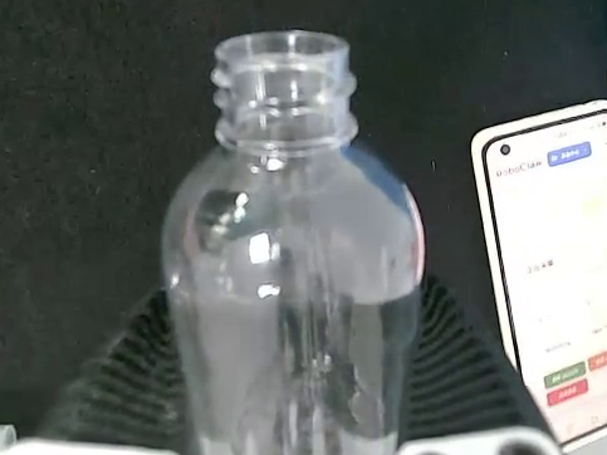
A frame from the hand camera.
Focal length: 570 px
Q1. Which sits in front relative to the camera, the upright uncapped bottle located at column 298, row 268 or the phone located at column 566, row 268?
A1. The upright uncapped bottle

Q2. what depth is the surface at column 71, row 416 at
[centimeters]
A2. 8.7 cm

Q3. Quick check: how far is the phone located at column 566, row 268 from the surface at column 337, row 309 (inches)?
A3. 7.7 in

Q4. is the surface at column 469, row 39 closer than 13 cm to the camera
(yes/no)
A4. No

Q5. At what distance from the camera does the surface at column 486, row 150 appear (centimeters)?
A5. 24.1 cm

